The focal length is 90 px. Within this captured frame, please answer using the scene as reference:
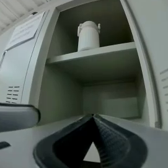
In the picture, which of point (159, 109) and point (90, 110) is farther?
point (90, 110)

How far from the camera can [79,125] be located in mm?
90

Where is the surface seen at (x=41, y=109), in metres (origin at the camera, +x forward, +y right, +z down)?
(0.249, -0.117, 0.071)

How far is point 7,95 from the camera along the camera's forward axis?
0.818 ft

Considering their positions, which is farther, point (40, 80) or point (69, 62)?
point (69, 62)

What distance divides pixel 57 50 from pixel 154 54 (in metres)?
0.319

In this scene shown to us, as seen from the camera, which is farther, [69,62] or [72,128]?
[69,62]

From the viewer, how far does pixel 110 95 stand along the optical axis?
53.2 cm

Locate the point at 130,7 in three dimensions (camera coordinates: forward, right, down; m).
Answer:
(0.176, 0.117, -0.195)

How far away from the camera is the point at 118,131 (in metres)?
0.071

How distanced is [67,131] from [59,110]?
27.9 cm

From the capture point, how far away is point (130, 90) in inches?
19.59

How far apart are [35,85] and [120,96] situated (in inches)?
17.24

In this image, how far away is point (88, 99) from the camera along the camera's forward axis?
1.879ft

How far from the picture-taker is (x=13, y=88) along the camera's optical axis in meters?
0.241

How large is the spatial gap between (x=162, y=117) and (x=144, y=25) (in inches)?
6.47

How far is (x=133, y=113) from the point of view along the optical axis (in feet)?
1.521

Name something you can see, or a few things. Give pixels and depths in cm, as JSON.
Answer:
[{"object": "cup", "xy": [88, 36], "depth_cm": 25.8}]
